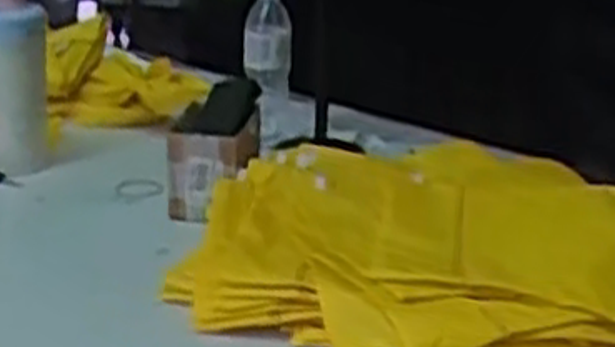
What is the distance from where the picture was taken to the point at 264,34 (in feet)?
4.940

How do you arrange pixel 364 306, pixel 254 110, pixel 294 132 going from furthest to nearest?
pixel 294 132
pixel 254 110
pixel 364 306

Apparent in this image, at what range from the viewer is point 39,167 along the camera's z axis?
55.38 inches

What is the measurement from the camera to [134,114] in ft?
5.261

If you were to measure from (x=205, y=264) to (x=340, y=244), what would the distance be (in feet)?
0.468

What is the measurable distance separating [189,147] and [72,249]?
0.204 m

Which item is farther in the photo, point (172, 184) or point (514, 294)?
point (172, 184)

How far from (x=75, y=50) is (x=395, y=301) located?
2.698 ft

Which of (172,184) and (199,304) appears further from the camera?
(172,184)

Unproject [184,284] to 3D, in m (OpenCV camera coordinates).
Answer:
(-0.117, 0.105, 1.041)

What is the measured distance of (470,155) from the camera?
1.334 metres

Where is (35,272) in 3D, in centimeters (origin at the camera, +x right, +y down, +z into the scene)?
(-32.2, 11.8, 129.8)

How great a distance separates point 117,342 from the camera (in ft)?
4.063

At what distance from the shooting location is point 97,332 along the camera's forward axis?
4.101ft

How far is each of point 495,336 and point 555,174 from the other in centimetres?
31.2

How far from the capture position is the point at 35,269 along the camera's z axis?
4.261ft

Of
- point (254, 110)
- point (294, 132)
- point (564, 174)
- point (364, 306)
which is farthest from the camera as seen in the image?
point (294, 132)

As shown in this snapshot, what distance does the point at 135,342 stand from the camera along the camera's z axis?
1.226m

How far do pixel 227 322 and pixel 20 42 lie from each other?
527 millimetres

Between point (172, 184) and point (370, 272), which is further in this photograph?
point (172, 184)

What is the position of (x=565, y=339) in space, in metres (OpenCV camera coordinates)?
(0.221, 0.142, 0.948)

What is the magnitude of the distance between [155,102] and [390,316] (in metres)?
0.709

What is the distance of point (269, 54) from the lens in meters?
1.489
